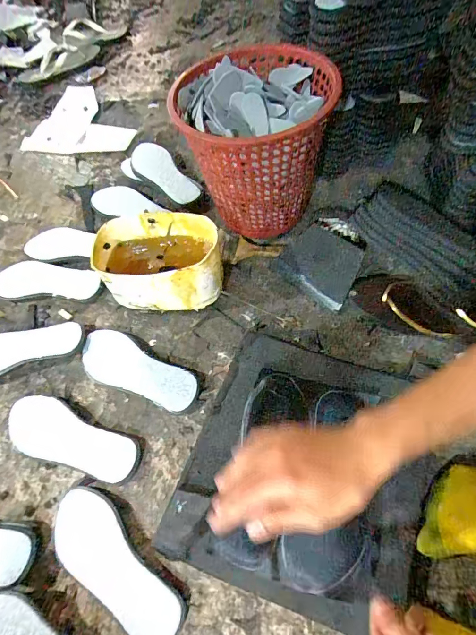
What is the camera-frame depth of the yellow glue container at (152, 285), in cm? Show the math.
Opposite edges: (90, 263), (223, 263)
Actual size parallel to the image plane ≈ 23.1 cm
Apparent size = 223 - 90 = 133 px
Focal length ≈ 370 px
Depth = focal length × actual size / apparent size = 370 × 23.1 / 133 = 64.3 cm
